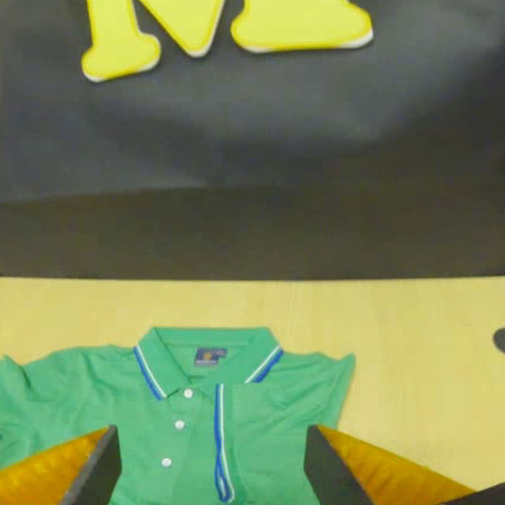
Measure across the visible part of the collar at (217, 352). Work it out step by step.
Physical span ≈ 16.0 cm
Endpoints: (140, 366), (277, 342)
Apparent span = √((277 − 140)² + (366 − 342)²) = 139 px
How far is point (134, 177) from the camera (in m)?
0.464
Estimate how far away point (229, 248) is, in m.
0.513
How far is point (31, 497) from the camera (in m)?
0.082
